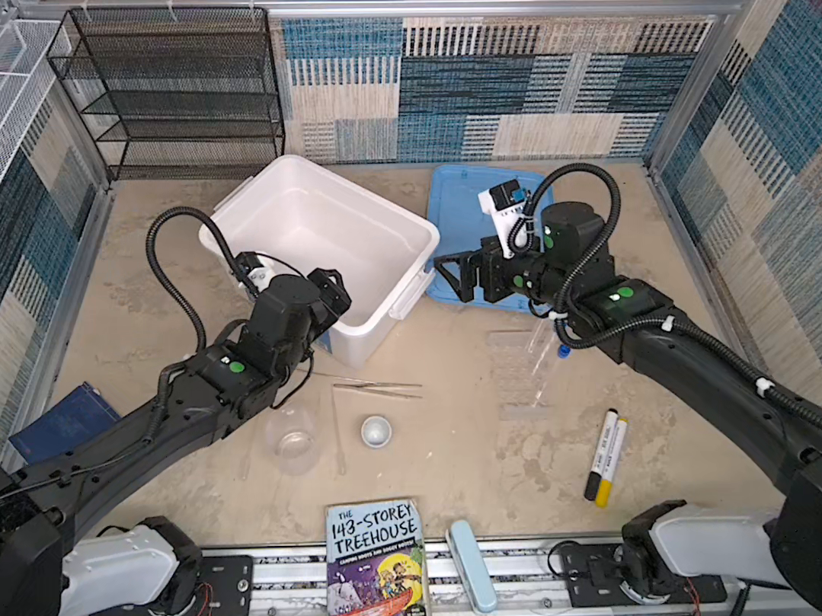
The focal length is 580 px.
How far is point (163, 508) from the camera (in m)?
0.802
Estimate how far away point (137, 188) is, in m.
1.209
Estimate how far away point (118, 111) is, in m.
1.122
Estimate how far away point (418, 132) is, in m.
1.225
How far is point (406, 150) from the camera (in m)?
1.261
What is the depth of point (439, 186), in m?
1.201
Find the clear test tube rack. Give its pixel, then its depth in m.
(525, 387), 0.909 m
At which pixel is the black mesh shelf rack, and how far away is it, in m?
(141, 79), 1.106 m
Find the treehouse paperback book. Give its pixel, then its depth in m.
(373, 538), 0.758 m
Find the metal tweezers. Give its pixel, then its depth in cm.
(382, 387), 91.8 cm
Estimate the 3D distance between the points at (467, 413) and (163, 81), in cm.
81.2
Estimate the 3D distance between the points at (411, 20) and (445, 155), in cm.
33.4
